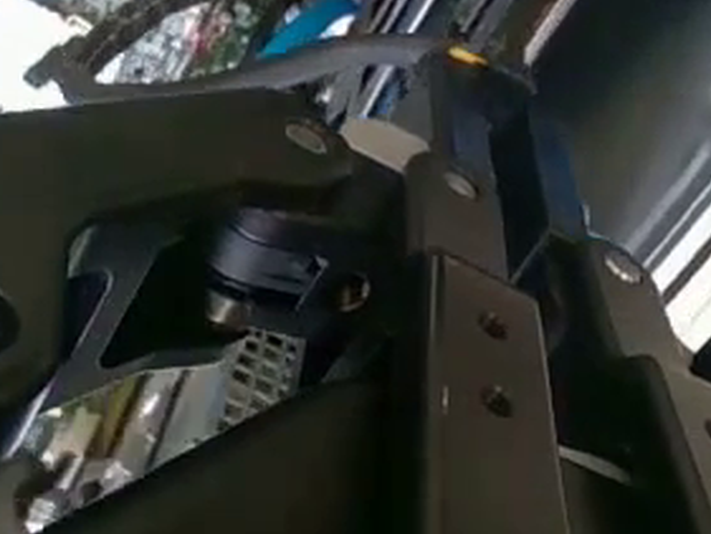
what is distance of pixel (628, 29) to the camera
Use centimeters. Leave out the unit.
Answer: 27.7
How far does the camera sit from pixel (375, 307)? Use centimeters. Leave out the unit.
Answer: 10.6
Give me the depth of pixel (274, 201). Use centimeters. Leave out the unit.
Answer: 10.4
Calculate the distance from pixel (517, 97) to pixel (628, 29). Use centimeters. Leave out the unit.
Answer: 13.8
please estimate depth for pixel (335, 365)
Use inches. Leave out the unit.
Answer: 4.4
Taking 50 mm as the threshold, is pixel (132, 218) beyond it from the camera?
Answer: Yes.
